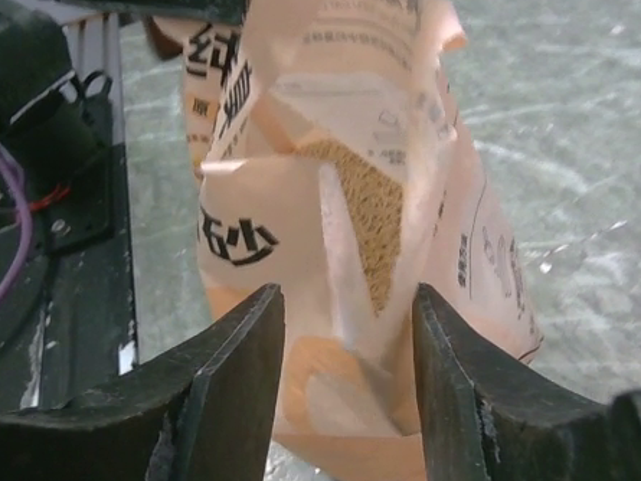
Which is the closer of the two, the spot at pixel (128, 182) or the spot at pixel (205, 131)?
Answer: The spot at pixel (205, 131)
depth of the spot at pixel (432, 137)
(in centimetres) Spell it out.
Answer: Fifteen centimetres
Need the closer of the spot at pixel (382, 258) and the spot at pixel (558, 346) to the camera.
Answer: The spot at pixel (382, 258)
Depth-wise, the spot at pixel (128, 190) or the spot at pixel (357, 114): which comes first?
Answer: The spot at pixel (357, 114)
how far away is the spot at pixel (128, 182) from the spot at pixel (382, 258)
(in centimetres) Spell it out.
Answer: Thirty-eight centimetres
